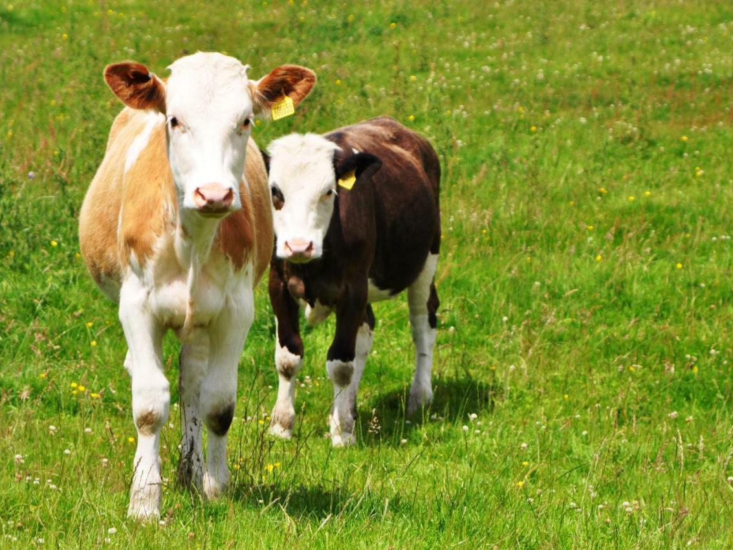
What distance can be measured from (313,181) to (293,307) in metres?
1.01

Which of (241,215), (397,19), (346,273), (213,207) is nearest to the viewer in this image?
(213,207)

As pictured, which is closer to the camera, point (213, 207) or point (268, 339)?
point (213, 207)

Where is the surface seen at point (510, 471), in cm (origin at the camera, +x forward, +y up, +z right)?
(1297, -117, 86)

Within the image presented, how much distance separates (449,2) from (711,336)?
22997 mm

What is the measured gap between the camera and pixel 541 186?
2439 cm

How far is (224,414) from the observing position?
11.1 metres

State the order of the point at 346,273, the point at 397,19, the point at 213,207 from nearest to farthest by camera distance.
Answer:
the point at 213,207
the point at 346,273
the point at 397,19

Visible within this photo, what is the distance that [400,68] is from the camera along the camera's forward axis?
108ft

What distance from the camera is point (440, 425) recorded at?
606 inches

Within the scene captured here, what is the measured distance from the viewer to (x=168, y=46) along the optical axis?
34602 mm

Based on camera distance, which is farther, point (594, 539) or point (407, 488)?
point (407, 488)

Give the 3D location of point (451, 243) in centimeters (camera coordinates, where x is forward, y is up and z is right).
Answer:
(2154, 31, 85)

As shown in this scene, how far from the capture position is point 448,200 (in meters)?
23.7

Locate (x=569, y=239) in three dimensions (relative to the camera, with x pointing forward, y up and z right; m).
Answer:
(21.73, 0.35, 2.03)

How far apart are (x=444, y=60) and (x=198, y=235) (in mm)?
24375

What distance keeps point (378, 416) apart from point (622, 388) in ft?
6.00

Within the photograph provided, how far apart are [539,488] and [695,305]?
280 inches

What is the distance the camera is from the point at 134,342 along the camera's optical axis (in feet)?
34.0

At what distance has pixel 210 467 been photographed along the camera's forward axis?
437 inches

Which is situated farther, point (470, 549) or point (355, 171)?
point (355, 171)

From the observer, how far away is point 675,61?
3368cm

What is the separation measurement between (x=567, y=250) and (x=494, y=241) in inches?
34.5
